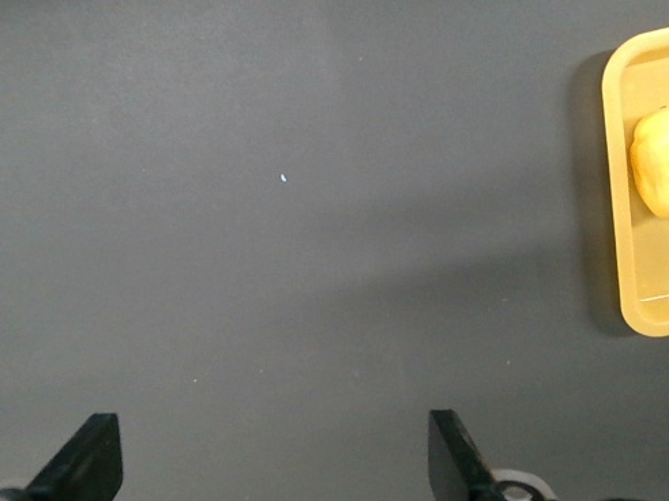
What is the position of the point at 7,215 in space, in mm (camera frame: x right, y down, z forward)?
(-303, -32, 472)

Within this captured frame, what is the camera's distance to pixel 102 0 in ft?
1.408

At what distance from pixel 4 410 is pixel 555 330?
555mm

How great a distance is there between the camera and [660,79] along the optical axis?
1.487ft

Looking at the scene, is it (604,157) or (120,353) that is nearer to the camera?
(604,157)

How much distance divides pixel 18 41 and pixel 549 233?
0.497 meters

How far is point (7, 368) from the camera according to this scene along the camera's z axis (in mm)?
510

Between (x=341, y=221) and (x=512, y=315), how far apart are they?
18.7cm

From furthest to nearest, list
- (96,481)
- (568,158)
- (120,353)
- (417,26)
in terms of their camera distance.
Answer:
1. (120,353)
2. (568,158)
3. (417,26)
4. (96,481)

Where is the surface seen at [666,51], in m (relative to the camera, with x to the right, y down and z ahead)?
(0.269, -0.162, 0.436)

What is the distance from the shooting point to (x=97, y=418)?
14.1 centimetres

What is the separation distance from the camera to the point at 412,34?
443 mm

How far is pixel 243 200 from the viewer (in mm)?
474

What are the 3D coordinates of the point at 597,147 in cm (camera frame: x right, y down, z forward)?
(23.0, -9.0, 47.1)

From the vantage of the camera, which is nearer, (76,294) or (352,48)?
(352,48)

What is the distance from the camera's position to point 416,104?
0.457m

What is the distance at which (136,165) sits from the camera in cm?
46.4

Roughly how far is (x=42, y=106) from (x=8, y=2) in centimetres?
8.8

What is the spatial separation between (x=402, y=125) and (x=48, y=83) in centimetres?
31.1

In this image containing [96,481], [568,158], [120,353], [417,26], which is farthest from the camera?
[120,353]

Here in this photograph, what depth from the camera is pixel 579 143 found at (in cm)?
47.0

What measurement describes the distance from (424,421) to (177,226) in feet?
1.014

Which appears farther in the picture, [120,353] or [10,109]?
[120,353]
